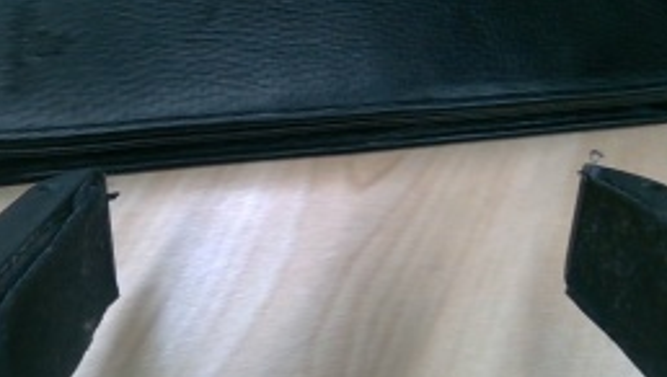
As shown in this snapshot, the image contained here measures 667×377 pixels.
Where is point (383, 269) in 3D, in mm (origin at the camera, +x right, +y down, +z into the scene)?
(11, 19, 132)

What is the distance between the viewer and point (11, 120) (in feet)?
0.371

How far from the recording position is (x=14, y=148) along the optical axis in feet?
0.373

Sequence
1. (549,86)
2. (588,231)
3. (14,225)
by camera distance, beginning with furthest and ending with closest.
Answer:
(549,86), (588,231), (14,225)

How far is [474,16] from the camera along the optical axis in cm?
14.8

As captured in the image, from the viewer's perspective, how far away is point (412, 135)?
0.146 metres

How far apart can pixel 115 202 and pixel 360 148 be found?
0.201 ft

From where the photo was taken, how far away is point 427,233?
0.138 m

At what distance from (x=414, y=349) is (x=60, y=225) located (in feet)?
0.263

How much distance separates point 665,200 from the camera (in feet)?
0.272

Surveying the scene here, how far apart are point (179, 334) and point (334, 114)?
0.059 meters

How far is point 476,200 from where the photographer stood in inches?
5.67

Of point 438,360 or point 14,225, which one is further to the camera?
point 438,360

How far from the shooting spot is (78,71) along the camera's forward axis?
0.396 feet

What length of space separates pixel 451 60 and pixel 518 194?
0.038 meters

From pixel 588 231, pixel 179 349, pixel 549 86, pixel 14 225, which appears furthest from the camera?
pixel 549 86

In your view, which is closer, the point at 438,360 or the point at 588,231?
the point at 588,231

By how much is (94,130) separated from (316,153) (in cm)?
5.3

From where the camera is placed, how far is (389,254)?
0.438 feet

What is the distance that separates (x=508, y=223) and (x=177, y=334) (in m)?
0.083

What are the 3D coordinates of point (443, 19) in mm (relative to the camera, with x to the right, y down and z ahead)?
(28, -44, 146)

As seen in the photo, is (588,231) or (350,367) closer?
(588,231)

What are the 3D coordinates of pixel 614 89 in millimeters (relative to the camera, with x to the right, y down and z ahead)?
(70, -25, 147)
